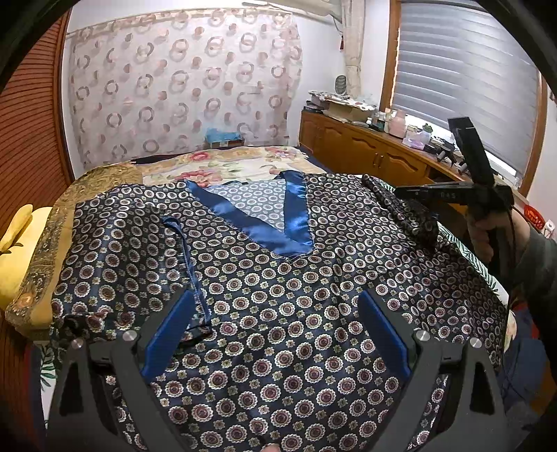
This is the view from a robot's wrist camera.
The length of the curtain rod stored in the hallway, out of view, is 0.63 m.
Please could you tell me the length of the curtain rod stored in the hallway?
The curtain rod stored in the hallway is 0.63 m long.
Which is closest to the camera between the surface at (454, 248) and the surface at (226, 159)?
surface at (454, 248)
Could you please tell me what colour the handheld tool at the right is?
The handheld tool is black.
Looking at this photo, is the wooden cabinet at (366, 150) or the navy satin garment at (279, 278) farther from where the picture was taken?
wooden cabinet
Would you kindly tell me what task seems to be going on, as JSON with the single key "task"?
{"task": "arranging or folding a garment"}
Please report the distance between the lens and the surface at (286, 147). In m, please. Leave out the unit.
1.53
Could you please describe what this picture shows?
A dark, patterned garment with blue trim is spread out in a room with a patterned curtain, wooden furniture and window blinds, while a hand at the right holds a black gripper-like tool.
